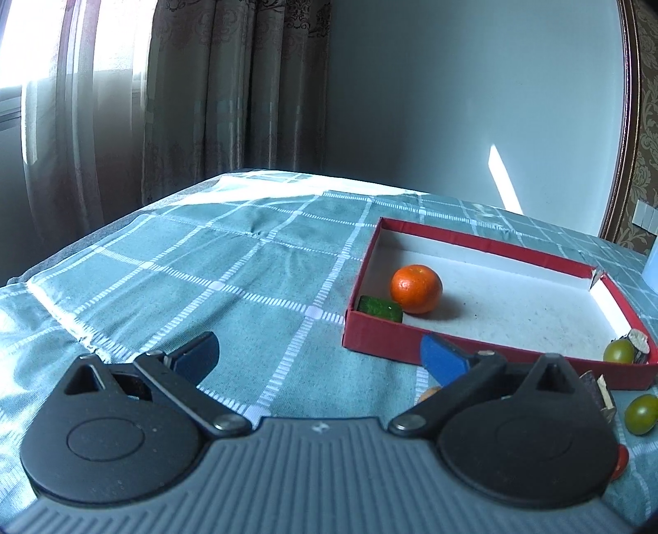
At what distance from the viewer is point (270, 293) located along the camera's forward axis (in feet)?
0.854

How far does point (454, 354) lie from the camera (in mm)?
105

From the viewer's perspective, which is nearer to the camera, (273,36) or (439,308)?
(439,308)

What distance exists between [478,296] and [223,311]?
234 millimetres

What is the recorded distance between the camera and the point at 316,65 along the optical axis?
44.29 inches

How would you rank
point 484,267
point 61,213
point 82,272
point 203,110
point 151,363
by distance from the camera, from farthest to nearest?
point 203,110
point 61,213
point 484,267
point 82,272
point 151,363

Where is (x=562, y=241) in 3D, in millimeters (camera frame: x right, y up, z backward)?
(479, 39, -463)

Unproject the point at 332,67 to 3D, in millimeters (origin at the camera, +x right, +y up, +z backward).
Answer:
(54, 841, -1141)

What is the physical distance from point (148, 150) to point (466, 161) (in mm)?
1066

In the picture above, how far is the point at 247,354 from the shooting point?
0.193m

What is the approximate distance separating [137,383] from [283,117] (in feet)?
3.924

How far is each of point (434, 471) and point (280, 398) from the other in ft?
0.438

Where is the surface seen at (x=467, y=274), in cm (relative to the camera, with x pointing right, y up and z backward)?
(16.0, -1.5, -30.6)

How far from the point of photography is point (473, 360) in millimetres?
92

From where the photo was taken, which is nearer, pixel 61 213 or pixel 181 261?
pixel 181 261

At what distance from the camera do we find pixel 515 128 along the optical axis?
2.872 ft

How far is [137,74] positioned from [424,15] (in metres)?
1.050

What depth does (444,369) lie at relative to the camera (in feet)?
0.361

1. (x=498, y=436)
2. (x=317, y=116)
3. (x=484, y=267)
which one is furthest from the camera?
(x=317, y=116)

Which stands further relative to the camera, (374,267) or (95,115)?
(95,115)

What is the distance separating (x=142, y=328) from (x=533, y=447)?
0.233 metres

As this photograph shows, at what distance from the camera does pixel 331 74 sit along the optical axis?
1158 mm

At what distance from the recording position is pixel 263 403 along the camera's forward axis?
0.520ft
